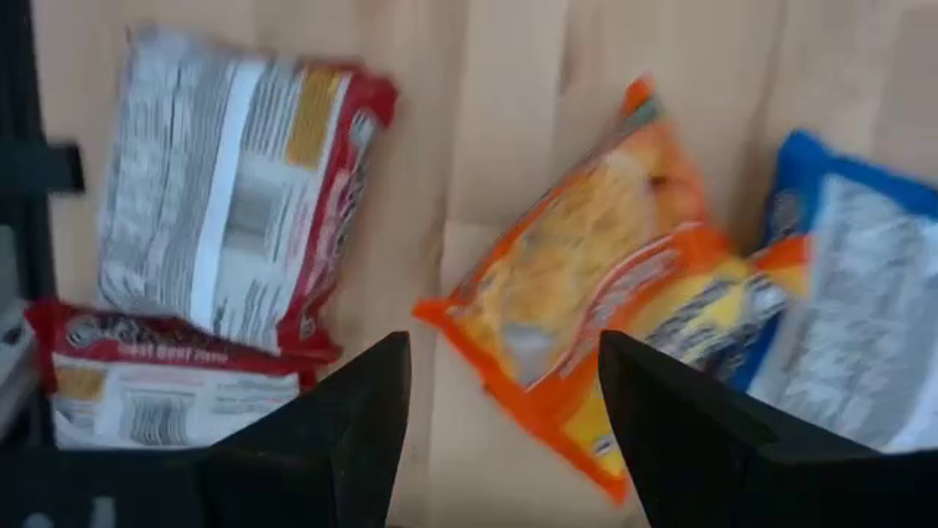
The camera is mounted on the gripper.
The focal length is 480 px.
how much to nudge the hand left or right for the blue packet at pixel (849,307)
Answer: right by 139mm
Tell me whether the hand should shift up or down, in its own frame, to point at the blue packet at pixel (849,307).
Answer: down
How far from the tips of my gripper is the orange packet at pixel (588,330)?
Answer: 91mm
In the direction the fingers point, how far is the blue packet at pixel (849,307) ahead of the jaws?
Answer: 70mm
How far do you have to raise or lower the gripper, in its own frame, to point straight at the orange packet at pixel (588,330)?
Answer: down by 35mm
